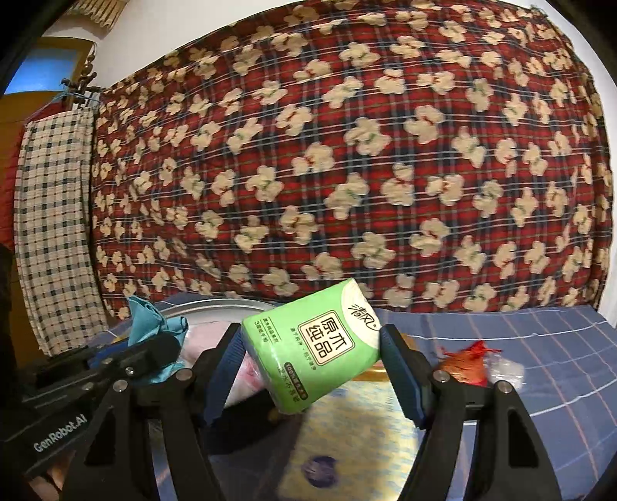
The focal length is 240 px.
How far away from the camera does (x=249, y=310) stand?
386 mm

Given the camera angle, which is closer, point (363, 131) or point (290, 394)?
point (290, 394)

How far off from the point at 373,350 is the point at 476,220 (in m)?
0.401

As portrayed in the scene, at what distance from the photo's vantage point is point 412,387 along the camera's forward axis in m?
0.070

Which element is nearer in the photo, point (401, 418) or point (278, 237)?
point (401, 418)

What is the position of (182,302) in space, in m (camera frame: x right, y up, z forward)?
(-0.323, -0.093, 0.529)

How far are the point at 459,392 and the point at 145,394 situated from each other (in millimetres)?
112

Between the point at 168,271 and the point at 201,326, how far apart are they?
464mm

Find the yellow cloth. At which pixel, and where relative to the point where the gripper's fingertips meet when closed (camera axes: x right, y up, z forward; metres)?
[359, 424], offset (0.036, -0.087, 0.023)

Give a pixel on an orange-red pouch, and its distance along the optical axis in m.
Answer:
[467, 366], 0.224 m

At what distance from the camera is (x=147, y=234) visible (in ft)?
1.988

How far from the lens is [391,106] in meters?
0.330

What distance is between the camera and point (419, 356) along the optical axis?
0.086m

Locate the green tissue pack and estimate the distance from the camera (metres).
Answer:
(312, 347), 0.103 metres

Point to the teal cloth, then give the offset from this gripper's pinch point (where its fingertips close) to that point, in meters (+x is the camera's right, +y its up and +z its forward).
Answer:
(150, 320), offset (-0.095, 0.004, -0.015)

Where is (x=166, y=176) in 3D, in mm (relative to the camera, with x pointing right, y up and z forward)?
(-368, 226, 488)

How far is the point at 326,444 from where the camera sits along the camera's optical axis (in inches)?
5.38

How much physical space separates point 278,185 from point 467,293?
0.436 meters

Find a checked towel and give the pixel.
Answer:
[54, 231]

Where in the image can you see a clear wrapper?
[505, 366]

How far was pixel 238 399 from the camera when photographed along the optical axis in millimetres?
166

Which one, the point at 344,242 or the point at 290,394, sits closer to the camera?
the point at 290,394

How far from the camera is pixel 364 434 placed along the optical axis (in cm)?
14.1
